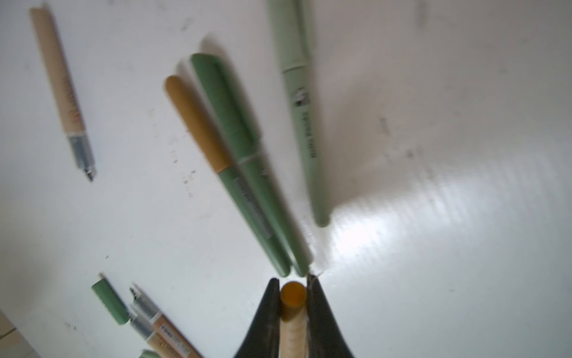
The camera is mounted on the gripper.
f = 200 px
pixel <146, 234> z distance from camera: 187 millimetres
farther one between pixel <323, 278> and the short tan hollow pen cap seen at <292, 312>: pixel <323, 278>
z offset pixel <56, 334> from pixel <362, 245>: 263 millimetres
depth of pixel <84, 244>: 234 millimetres
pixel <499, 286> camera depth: 102 millimetres
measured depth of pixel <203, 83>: 107 millimetres
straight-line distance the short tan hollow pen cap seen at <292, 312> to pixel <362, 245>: 61 millimetres
